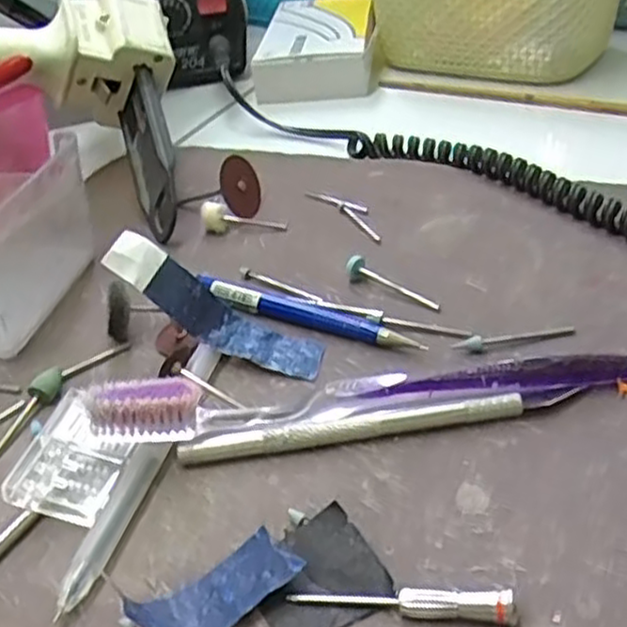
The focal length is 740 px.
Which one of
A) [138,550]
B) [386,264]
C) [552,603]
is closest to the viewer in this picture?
[552,603]

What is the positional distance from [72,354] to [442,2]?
334mm

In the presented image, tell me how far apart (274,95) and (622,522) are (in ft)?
1.251

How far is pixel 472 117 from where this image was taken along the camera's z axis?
49.3cm

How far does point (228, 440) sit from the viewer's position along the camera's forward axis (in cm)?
24.7

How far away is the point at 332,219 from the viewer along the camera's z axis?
14.71 inches

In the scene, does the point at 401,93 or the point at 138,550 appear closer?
the point at 138,550

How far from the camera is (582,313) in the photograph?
29.5 cm

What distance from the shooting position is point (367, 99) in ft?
1.651

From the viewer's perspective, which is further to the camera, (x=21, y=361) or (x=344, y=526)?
(x=21, y=361)

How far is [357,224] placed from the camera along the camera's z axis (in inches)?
14.40

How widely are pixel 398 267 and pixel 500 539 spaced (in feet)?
0.470

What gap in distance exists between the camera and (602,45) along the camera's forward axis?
0.482m

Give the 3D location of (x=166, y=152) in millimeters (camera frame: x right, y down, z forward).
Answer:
(-73, -80, 368)

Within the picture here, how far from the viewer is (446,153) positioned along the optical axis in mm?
400

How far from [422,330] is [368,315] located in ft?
0.077

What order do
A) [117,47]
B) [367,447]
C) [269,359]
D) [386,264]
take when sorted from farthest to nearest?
[117,47] > [386,264] > [269,359] > [367,447]

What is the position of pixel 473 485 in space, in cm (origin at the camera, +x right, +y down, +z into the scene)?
(5.0, 5.3, 23.2)

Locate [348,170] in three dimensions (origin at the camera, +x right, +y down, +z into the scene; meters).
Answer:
(0.019, -0.080, 0.413)

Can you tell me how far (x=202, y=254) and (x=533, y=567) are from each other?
0.216 metres

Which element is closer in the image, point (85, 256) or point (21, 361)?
point (21, 361)

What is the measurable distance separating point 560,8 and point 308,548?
14.82 inches

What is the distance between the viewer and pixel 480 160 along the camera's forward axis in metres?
0.388
